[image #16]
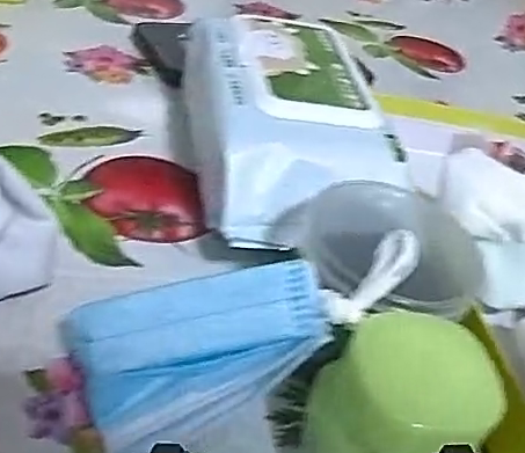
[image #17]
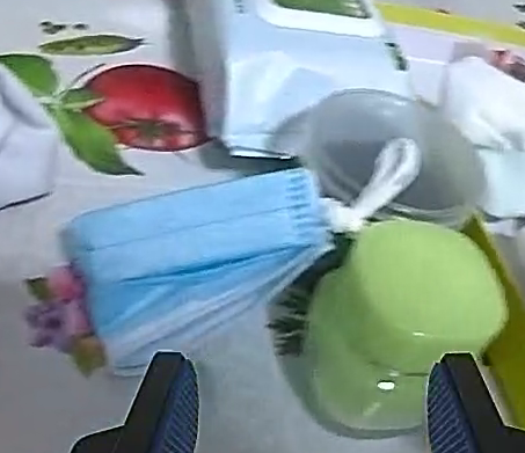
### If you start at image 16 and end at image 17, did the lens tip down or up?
Down.

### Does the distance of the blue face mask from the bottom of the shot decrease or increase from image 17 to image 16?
Decrease.

